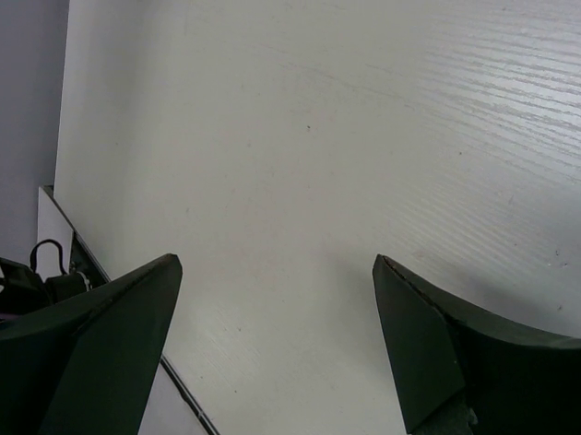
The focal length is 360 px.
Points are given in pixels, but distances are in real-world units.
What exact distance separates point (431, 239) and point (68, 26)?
0.703 meters

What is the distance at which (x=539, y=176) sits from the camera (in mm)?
186

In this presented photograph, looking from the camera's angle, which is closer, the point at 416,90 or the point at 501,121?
the point at 501,121

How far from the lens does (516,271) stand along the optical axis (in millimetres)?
195

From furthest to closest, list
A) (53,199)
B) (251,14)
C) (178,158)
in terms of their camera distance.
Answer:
(53,199) > (178,158) > (251,14)

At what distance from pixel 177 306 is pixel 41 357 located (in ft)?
1.272

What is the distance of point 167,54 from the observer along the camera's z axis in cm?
41.7

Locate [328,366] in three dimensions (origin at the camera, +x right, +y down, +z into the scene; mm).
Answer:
(31, 119, 286)

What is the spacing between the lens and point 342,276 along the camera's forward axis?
0.273 m

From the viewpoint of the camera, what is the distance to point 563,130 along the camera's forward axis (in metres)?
0.179

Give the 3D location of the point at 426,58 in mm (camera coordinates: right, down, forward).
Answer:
(84, -98, 222)

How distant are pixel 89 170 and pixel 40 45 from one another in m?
0.260

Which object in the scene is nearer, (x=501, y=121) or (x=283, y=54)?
(x=501, y=121)

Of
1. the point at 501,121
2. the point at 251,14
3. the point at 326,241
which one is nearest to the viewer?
the point at 501,121

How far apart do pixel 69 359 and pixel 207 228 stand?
31.3 centimetres

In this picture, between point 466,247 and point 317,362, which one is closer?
point 466,247

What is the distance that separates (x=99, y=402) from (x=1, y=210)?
840 millimetres

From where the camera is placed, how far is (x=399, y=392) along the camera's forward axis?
115mm

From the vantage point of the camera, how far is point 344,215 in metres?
0.268

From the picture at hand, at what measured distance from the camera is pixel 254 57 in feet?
1.054

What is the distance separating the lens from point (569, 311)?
18.1 cm

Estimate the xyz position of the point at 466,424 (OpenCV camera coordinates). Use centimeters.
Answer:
(3.7, 4.4, 7.4)

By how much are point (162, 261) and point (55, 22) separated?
0.728 metres
